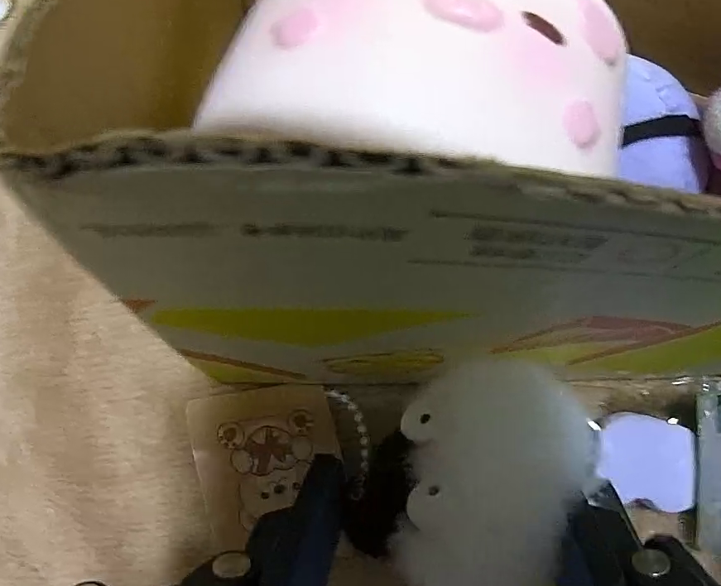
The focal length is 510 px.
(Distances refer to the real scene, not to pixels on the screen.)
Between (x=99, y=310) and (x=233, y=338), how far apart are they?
0.076 metres

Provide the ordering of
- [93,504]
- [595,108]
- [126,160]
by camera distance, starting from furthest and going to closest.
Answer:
[93,504] → [595,108] → [126,160]

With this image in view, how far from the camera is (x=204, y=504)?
0.420ft

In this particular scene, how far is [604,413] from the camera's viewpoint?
0.471 feet

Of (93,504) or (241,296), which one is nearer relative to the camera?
(241,296)

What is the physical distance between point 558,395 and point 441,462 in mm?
28

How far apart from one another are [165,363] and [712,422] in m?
0.162

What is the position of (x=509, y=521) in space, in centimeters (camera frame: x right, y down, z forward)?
(2.8, 4.4, 8.9)

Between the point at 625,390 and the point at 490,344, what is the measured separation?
7.9 centimetres

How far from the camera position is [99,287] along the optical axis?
14.8 cm

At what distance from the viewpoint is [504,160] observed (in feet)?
0.215

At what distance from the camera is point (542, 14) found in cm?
6.9

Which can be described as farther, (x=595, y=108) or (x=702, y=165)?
(x=702, y=165)

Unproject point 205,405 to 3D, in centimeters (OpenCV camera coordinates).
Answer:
(-4.4, 3.0, 13.6)

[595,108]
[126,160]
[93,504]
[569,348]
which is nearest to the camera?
[126,160]

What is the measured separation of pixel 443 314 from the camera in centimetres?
7.9

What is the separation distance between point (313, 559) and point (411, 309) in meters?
0.049

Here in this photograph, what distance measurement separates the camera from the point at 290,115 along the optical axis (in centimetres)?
6.8

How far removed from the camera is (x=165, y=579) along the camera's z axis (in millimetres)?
119

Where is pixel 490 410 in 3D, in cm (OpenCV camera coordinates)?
(2.6, 2.4, 9.9)

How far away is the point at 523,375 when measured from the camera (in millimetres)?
103

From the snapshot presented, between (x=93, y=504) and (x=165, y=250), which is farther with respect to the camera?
(x=93, y=504)
